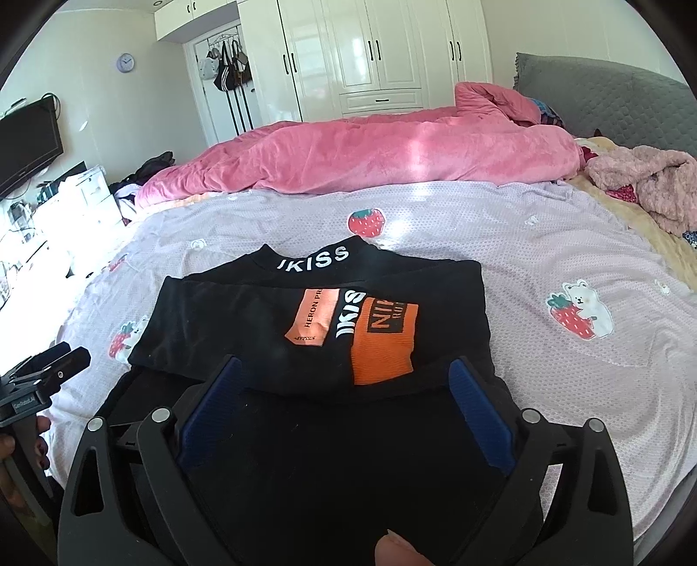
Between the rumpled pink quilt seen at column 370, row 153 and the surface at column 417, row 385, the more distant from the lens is the rumpled pink quilt seen at column 370, row 153.
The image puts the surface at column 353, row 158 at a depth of 18.2 inches.
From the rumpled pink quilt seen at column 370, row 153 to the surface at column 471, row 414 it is 18.5 inches.
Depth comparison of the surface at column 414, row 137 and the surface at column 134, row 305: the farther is the surface at column 414, row 137.
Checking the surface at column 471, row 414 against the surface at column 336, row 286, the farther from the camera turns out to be the surface at column 336, row 286.
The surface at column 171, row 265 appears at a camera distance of 15.9 inches.
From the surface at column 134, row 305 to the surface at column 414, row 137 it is 22.8 inches.
